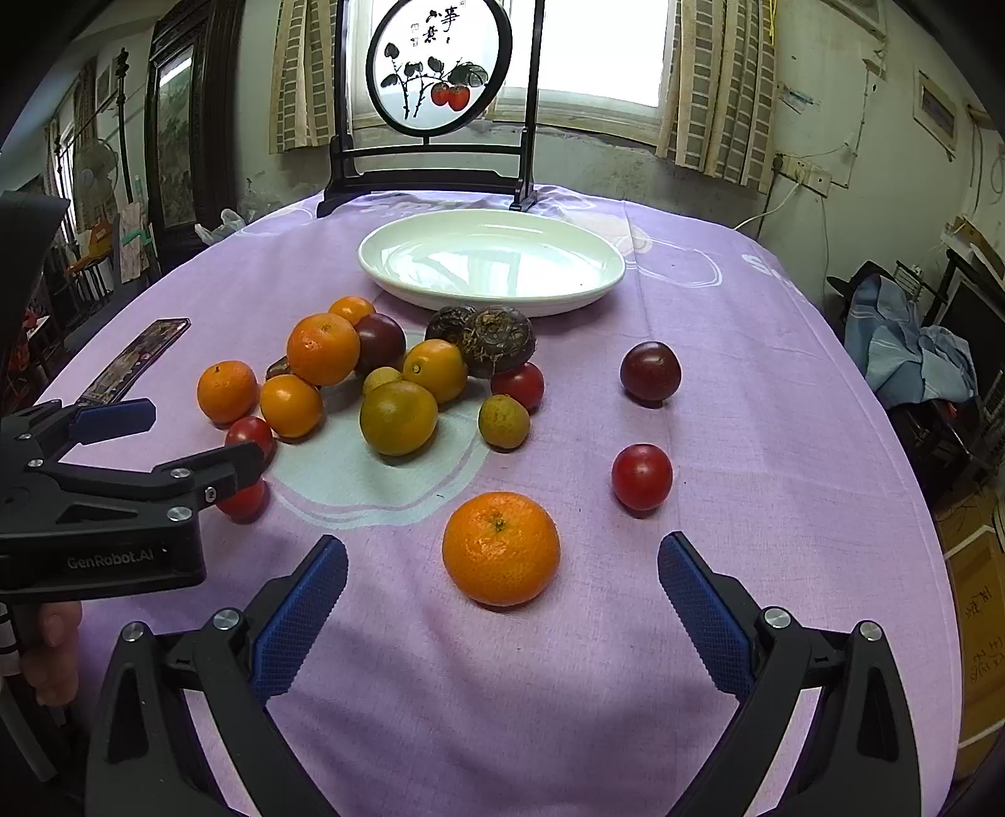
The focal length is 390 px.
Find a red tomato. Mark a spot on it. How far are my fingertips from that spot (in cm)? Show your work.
Where the fingertips would meet: at (507, 535), depth: about 12.9 cm
Red tomato: at (644, 472), depth: about 17.2 cm
Ahead = object depth - fingertip depth = 17.2 - 12.9 = 4.3 cm
Right of the fingertips: about 6.4 cm
Down from the fingertips: about -1.6 cm
Total distance = sqrt(ahead^2 + right^2 + down^2) = sqrt(4.3^2 + 6.4^2 + (-1.6)^2) = 7.9 cm
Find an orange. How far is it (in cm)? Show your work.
Location: (500, 540)
Edges: (442, 549), (559, 549)
Span in the image = 559 - 442 = 117 px
Physical span: about 4.3 cm
Depth = focal length * physical span / span in the image = 390 * 4.3 / 117 = 14.3 cm
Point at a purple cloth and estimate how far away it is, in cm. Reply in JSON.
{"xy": [581, 702], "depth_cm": 11.9}
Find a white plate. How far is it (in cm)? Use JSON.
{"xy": [539, 265], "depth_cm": 37.7}
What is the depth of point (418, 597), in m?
0.148
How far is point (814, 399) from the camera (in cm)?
25.5
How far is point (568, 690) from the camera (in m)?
0.123
